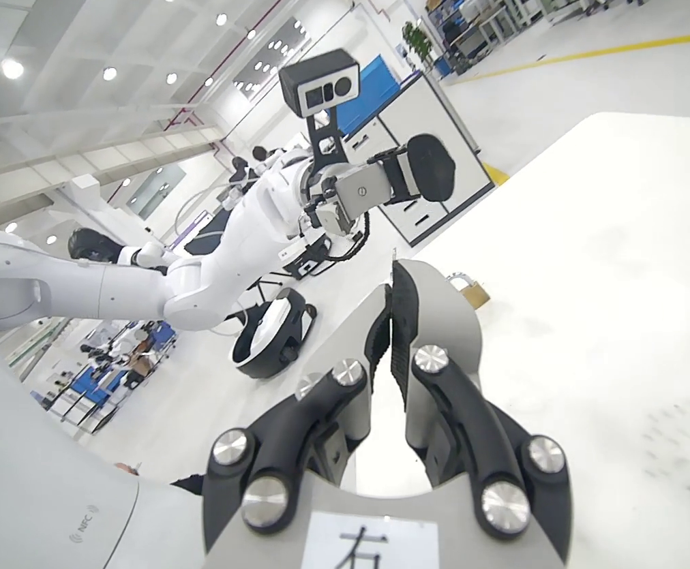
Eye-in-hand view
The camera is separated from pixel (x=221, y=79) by 6.15 meters.
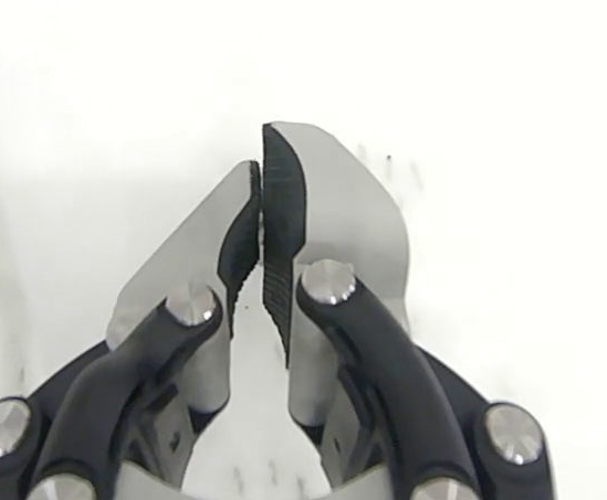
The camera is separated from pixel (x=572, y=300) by 0.18 meters.
